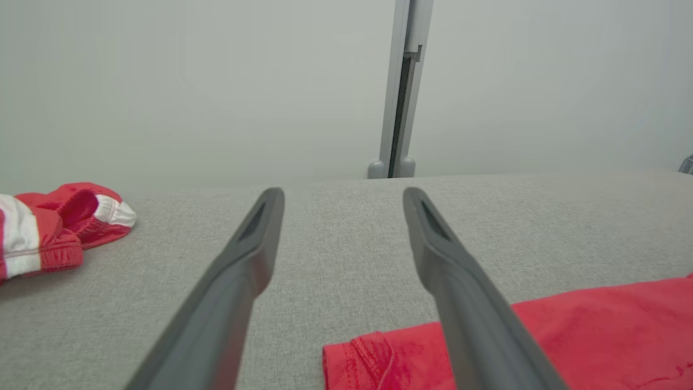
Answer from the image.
Report the depth difference of the spot at pixel (153, 97) with respect to the spot at pixel (609, 342). (Unit: cm) 40.1 centimetres farther.
Report the depth difference of the spot at pixel (620, 102) with respect to the spot at pixel (186, 26). (Unit: cm) 23.2 centimetres farther.
Report the depth difference of the spot at pixel (538, 85) with respect to the spot at pixel (17, 99). (Unit: cm) 17.2 centimetres farther.
